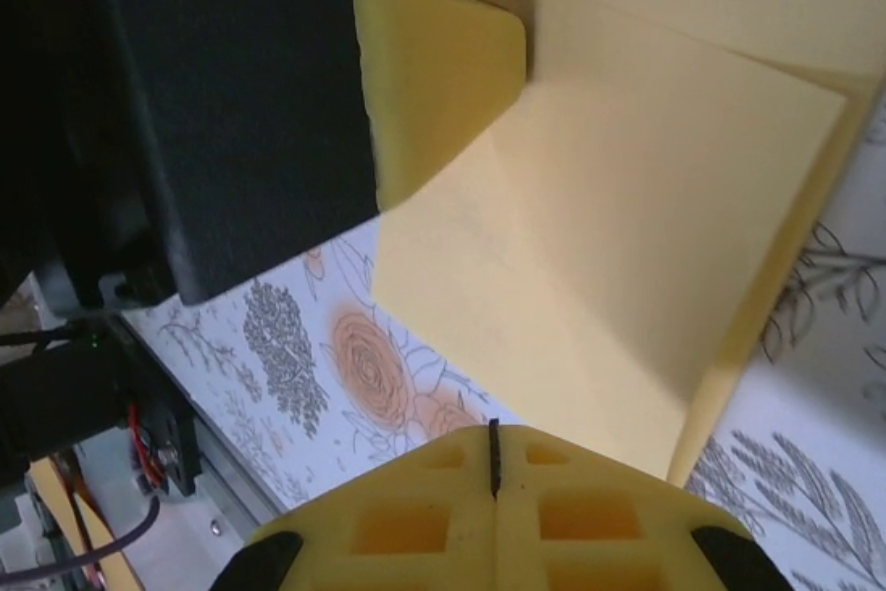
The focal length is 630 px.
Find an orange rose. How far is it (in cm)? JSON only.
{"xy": [370, 364], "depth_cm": 19.2}
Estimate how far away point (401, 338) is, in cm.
17.5
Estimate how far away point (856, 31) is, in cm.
8.0
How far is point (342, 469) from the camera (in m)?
0.227
